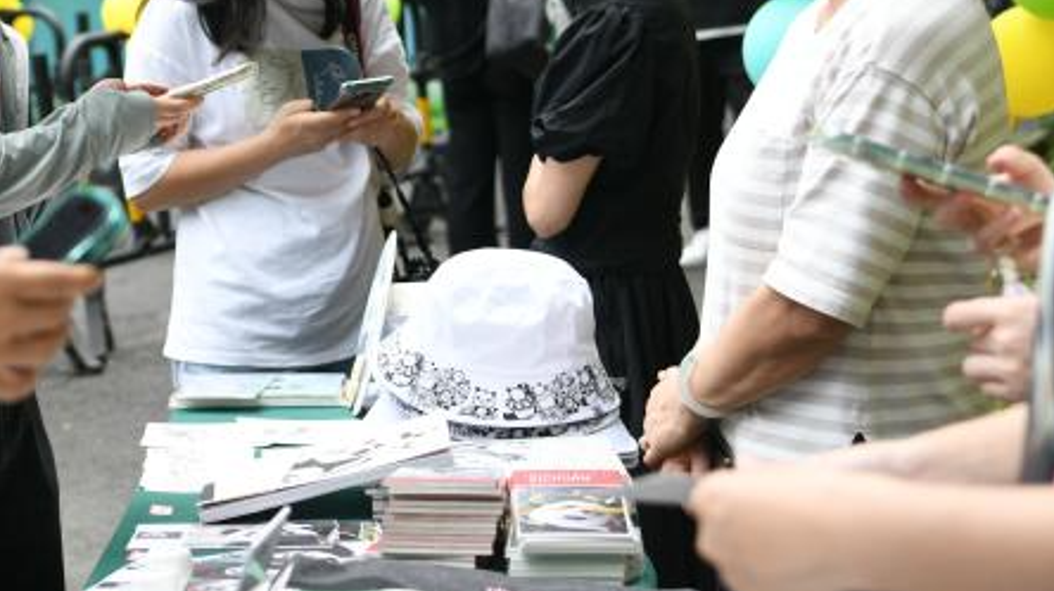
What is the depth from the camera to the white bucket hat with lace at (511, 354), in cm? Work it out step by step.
Edge pixels: (373, 388), (616, 389)
Real size parallel to the image plane ≈ 35.3 cm
Size in pixels = √((616 - 373)² + (389 - 388)²) = 243 px
Focal length ≈ 1870 px
Distance = focal length × real size / size in pixels = 1870 × 35.3 / 243 = 271.7 cm
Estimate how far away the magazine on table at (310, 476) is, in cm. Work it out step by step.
Edge pixels: (201, 497), (449, 432)
Real size parallel to the image plane ≈ 35.1 cm
Size in pixels = √((449 - 201)² + (497 - 432)²) = 256 px
Distance = focal length × real size / size in pixels = 1870 × 35.1 / 256 = 256.4 cm
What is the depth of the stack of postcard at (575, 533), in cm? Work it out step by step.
Edge pixels: (503, 550), (644, 550)
Real size parallel to the image plane ≈ 16.6 cm
Size in pixels = 644 - 503 = 141 px
Distance = focal length × real size / size in pixels = 1870 × 16.6 / 141 = 220.2 cm
